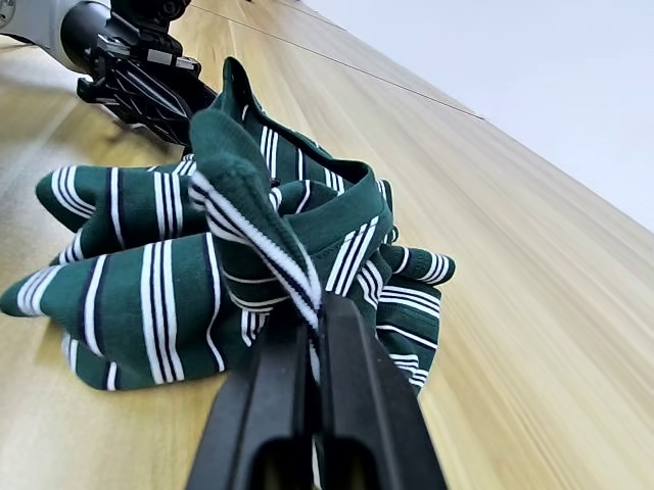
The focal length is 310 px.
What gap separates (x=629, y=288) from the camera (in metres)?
0.374

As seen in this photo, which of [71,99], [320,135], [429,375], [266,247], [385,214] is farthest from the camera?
[320,135]

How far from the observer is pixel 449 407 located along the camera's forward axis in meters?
0.174

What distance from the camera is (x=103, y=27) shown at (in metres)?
0.241

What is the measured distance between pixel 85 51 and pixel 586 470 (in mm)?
452

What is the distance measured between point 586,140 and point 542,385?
27.02 inches

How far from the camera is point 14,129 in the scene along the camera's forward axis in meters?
0.211

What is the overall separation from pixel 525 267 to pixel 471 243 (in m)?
0.062

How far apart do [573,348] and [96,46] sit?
44.7 centimetres

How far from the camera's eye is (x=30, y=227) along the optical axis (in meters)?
0.166

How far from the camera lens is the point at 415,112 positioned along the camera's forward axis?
2.074ft

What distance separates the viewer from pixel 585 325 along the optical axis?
11.17 inches

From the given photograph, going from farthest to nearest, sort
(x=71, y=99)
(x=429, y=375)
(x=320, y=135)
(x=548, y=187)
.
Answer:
(x=548, y=187) > (x=320, y=135) > (x=71, y=99) > (x=429, y=375)

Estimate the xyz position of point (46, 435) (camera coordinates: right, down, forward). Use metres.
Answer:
(-0.102, 0.063, 0.112)

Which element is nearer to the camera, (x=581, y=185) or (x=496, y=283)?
(x=496, y=283)

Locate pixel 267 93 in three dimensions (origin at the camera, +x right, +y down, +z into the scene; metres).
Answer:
(-0.075, -0.226, 0.414)

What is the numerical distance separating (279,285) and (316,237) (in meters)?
0.045

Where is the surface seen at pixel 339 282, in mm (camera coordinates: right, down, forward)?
(6, 7, 120)

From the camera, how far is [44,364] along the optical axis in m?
0.127

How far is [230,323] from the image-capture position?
0.428 feet

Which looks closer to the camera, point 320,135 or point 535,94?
point 320,135
